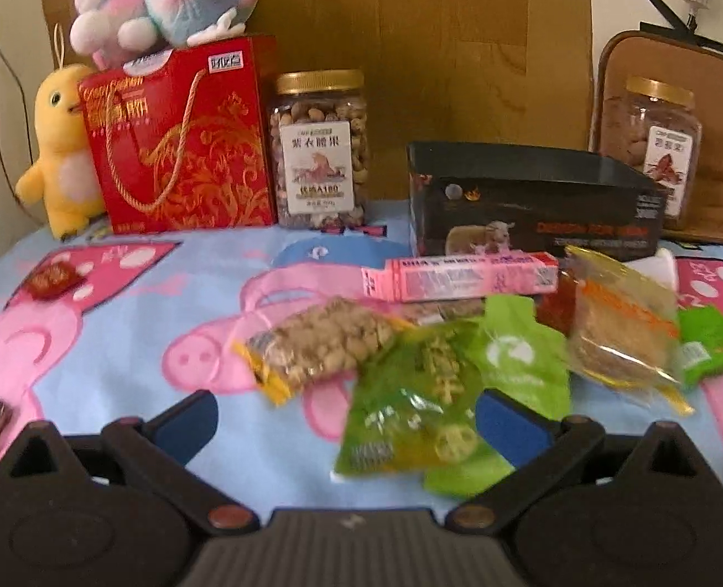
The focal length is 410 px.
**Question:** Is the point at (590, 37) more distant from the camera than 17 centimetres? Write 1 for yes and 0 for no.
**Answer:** 1

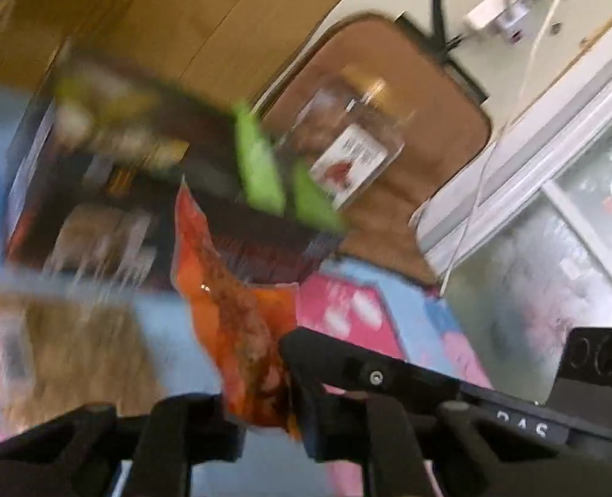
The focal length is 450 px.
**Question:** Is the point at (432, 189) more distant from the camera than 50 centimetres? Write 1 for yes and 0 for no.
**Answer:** 1

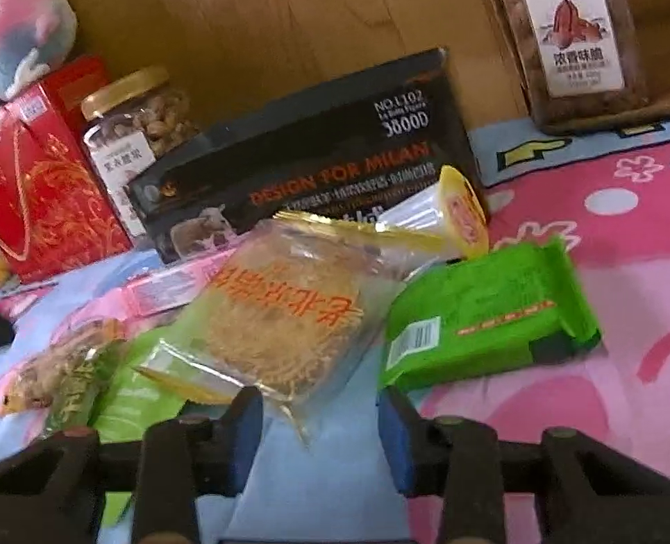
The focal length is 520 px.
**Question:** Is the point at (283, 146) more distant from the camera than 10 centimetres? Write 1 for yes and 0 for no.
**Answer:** 1

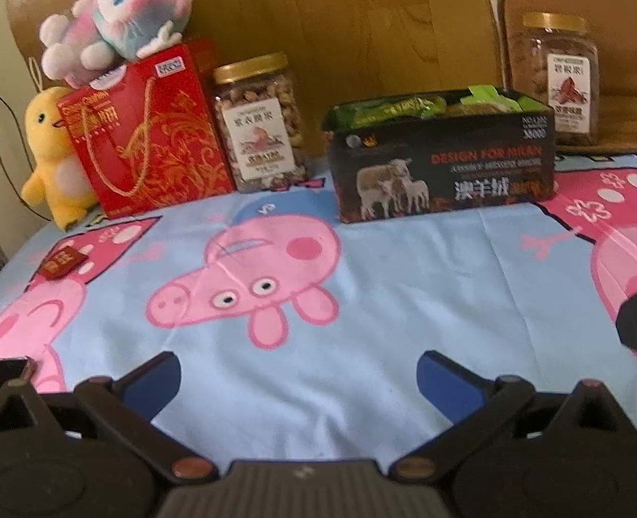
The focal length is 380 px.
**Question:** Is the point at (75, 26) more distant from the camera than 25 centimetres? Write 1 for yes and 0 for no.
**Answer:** 1

